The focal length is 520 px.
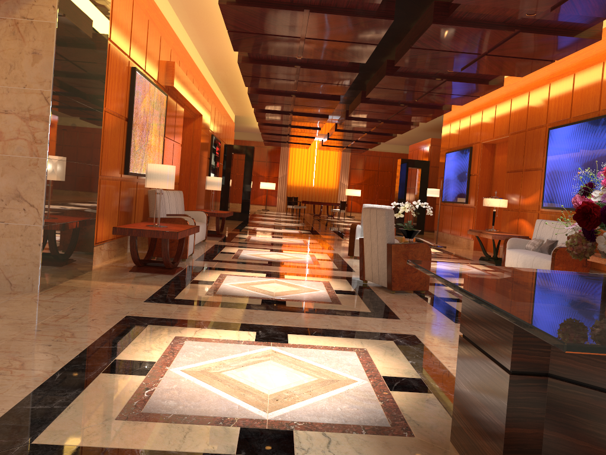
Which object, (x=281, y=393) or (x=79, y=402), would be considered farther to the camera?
(x=281, y=393)

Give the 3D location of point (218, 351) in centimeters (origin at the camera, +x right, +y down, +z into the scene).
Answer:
(-55, 94, 340)

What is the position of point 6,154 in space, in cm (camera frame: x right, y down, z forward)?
(-261, -46, 461)

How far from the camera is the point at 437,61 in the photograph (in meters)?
8.18

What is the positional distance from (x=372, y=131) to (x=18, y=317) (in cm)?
1443

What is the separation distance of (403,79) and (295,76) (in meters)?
2.07

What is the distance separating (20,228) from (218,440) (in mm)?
3336

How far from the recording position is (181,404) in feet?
8.31

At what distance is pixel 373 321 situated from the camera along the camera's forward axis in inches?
179

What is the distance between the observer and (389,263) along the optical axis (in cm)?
597

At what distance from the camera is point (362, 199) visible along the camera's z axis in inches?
1150

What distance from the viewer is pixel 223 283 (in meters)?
5.82

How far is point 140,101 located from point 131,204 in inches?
58.0

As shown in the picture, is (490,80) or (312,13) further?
(490,80)

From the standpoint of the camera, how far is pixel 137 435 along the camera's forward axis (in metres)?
2.19

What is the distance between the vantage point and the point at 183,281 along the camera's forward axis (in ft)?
18.9

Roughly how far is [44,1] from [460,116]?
39.2 feet

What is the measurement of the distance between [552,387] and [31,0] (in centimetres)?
490

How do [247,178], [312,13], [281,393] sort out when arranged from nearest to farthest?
1. [281,393]
2. [312,13]
3. [247,178]

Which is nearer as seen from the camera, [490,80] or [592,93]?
[592,93]

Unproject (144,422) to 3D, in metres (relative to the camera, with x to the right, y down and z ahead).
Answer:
(-0.70, 0.95, 2.32)

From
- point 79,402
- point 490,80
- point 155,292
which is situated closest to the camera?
point 79,402

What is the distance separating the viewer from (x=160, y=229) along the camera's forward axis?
589 centimetres
